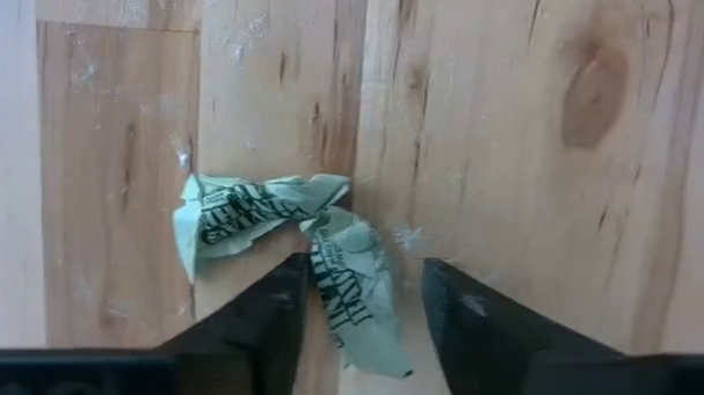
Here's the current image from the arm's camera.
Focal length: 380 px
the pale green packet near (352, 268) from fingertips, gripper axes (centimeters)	left by 1 / up by 2 / back by 2
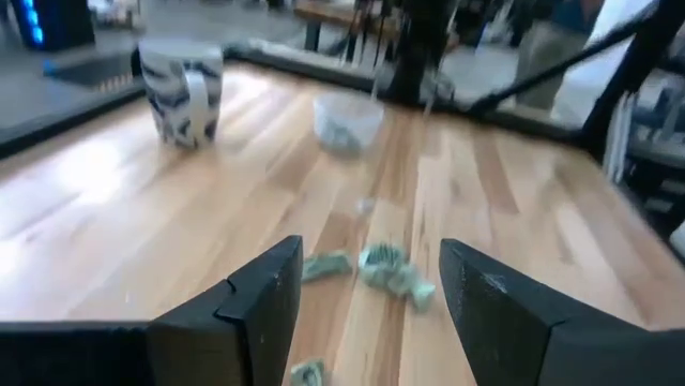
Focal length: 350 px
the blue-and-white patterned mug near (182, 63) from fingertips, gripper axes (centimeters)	left by 18 / up by 6 / forward by 27
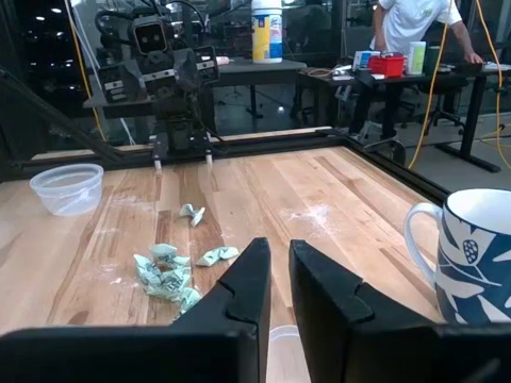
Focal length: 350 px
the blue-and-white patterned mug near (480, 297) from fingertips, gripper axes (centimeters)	right by 17 / down by 11 / forward by 12
